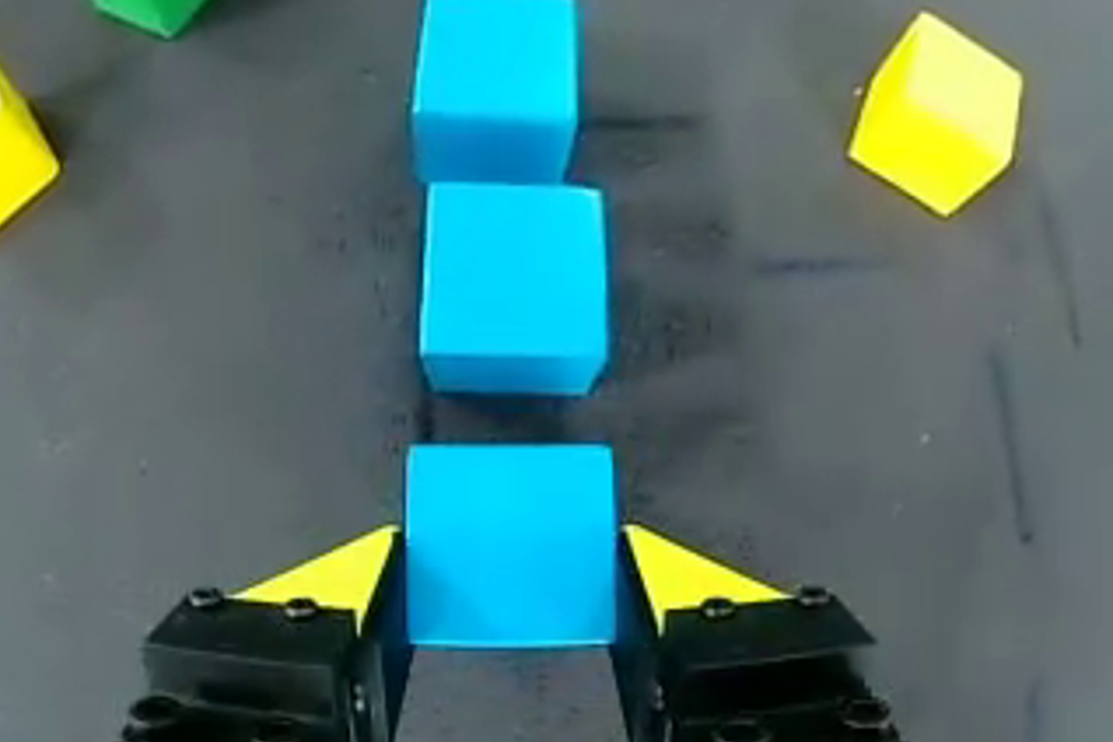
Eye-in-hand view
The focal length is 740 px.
Question: If a robot sorting these two by position mixed up its rule and ordered them left-to-right instead of right-to-left, which comes first, the blue cube @ 509,523 or the yellow cube @ 939,120? Return JSON.
Answer: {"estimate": "the blue cube"}

Question: Is it false or true that the blue cube @ 509,523 lies on the side of the yellow cube @ 939,120 opposite the left? Return JSON.
Answer: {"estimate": "false"}

